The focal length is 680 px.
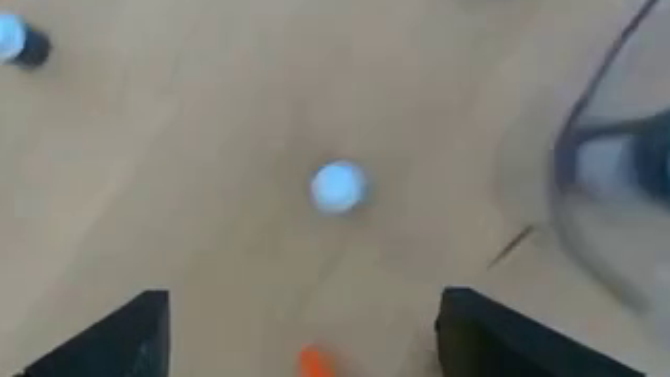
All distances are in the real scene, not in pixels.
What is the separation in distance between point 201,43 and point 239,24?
1.8 cm

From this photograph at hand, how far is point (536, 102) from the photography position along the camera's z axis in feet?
0.948

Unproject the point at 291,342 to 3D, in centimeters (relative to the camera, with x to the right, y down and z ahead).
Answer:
(-1.9, 6.5, 29.0)

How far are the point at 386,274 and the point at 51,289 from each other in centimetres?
14.6

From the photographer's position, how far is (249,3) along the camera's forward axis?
11.19 inches

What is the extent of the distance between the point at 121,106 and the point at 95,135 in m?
0.017

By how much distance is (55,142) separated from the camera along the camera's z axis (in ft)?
0.929

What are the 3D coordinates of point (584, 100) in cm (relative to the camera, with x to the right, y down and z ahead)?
(9.7, -3.5, 28.9)

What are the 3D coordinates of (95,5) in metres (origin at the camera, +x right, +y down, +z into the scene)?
(-0.103, -0.079, 0.282)

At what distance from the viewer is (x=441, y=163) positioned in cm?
28.9

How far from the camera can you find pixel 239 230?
11.31 inches

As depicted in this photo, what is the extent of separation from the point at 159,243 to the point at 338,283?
0.256 ft

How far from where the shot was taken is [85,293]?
0.939ft

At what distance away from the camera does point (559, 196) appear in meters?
0.290

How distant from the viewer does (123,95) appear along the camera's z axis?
0.284 meters

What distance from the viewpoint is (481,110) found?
0.947 feet

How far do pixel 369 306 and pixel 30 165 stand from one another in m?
0.159

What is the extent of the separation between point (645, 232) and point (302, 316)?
0.140 meters
